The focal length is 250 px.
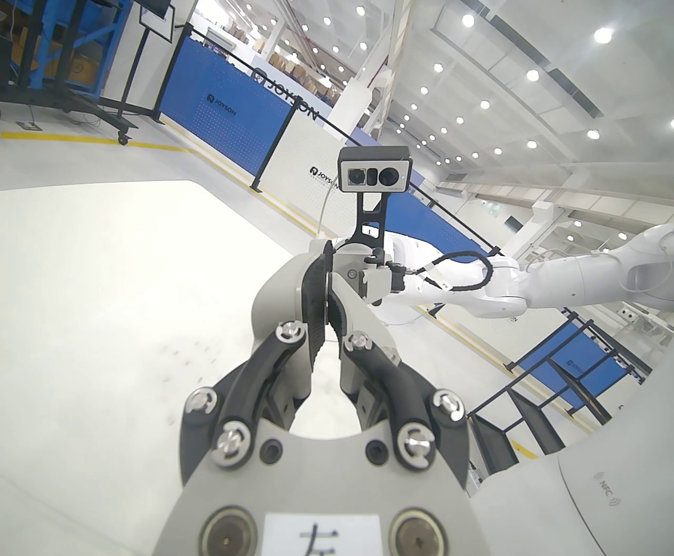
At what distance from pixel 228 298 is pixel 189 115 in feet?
11.46

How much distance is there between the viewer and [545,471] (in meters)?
0.32

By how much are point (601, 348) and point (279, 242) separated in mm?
4881

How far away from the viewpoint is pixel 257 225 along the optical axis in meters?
2.49

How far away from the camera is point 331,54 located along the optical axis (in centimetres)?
547.9

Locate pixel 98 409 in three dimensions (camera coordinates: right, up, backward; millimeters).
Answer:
(-196, -113, -201)

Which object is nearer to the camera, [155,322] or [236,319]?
[155,322]

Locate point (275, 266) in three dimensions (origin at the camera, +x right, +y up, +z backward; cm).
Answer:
(-12.1, 2.8, -58.5)

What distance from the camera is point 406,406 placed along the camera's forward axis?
6.7 cm

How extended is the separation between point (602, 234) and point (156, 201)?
21.835 ft

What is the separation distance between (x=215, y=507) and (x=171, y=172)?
2.73m

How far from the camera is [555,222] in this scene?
14.946 ft

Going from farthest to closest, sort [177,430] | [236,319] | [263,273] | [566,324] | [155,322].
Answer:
[566,324], [263,273], [236,319], [155,322], [177,430]

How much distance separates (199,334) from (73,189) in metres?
0.31

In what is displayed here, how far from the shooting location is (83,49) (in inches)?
72.24

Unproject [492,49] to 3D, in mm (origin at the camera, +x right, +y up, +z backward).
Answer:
(2400, 3338, -3370)

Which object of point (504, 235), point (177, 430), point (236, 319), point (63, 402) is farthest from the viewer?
point (504, 235)

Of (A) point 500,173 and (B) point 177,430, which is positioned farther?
(A) point 500,173

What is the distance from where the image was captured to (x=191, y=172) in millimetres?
2453

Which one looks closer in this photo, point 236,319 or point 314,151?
point 236,319

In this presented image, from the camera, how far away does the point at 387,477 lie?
0.06 m

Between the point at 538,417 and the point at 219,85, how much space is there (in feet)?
14.28

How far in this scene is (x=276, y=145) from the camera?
295.3cm
